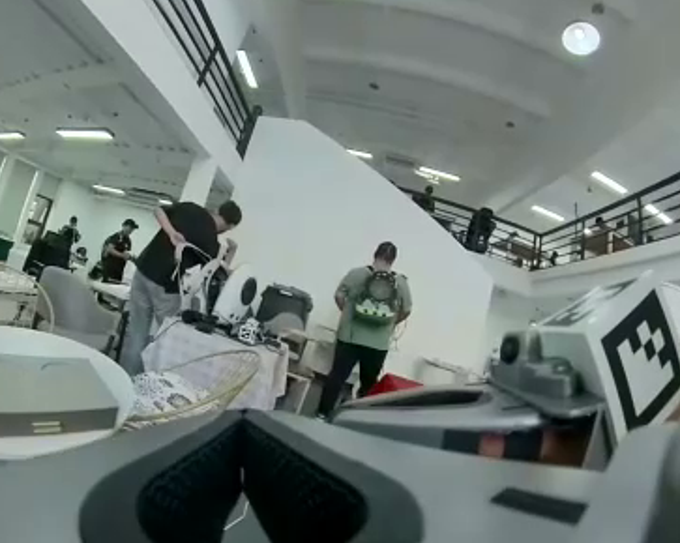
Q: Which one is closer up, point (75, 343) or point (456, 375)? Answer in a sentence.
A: Point (75, 343) is nearer the lens.
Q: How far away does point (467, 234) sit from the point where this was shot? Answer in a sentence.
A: Its depth is about 6.03 meters.
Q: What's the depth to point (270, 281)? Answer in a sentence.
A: It's roughly 3.60 meters from the lens.
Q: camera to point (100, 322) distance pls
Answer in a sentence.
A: The camera is 0.96 meters from point (100, 322).
